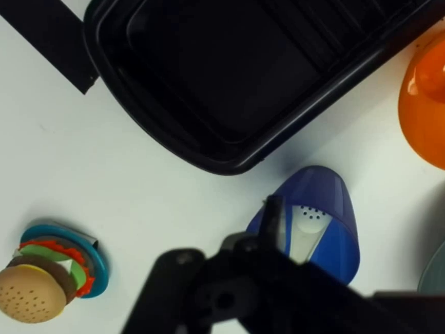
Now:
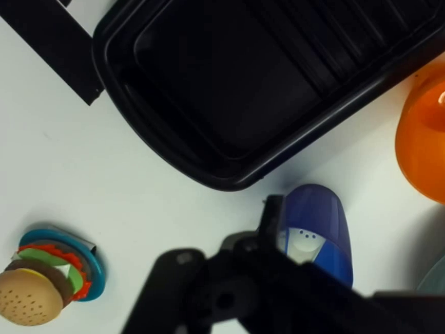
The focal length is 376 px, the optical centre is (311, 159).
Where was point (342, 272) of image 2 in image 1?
[348, 253]
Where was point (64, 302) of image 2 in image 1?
[67, 299]
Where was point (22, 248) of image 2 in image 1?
[23, 244]
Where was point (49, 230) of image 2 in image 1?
[50, 226]
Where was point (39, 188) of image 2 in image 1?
[37, 183]
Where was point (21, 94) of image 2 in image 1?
[14, 86]
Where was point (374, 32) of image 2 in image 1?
[372, 1]
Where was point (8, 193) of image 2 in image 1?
[7, 190]
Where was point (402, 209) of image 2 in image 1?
[410, 184]
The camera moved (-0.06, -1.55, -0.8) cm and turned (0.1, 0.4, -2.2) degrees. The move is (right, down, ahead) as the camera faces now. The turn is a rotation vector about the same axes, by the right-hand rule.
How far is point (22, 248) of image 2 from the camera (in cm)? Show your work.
In image 1: (23, 244)
Lens distortion: small
With the camera's turn undone = (23, 244) rotated by (-0.1, -0.4, 2.2) degrees = (16, 234)
Shift in y = 234 - 248 = -14 px
Pixels from centre = 234 - 159 = 75 px
Depth = (focal length · move down - pixels from centre · move ahead) / shift = (376 · (-1.55) - 75 · (-0.8)) / (-14) = (-582.8 - (-60)) / (-14) = -522.8 / (-14) = 37.3 cm
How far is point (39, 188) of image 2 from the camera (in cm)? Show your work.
In image 1: (37, 183)
Lens distortion: small
With the camera's turn undone = (37, 183) rotated by (-0.1, -0.4, 2.2) degrees = (32, 173)
Shift in y = 173 - 188 = -15 px
Pixels from centre = 173 - 159 = 14 px
Depth = (focal length · move down - pixels from centre · move ahead) / shift = (376 · (-1.55) - 14 · (-0.8)) / (-15) = (-582.8 - (-11.2)) / (-15) = -571.6 / (-15) = 38.1 cm
